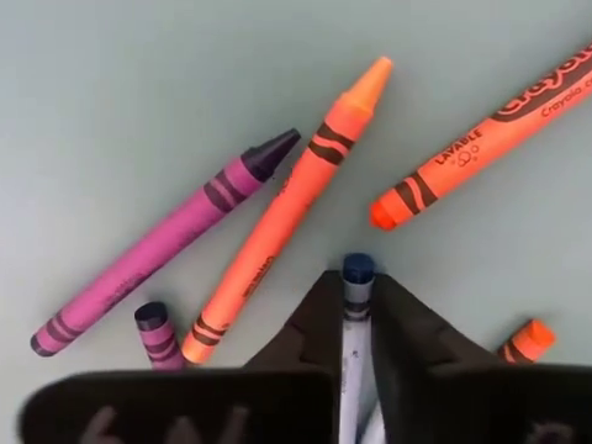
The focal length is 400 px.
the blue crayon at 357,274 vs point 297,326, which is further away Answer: I think the blue crayon at 357,274.
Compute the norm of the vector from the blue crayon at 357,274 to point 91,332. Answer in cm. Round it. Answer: Approximately 8 centimetres.
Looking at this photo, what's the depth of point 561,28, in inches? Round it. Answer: About 3 inches from the camera.
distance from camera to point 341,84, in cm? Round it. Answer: The depth is 9 centimetres.
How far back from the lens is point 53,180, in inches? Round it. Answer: About 4 inches.
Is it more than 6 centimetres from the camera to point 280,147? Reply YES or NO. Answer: YES
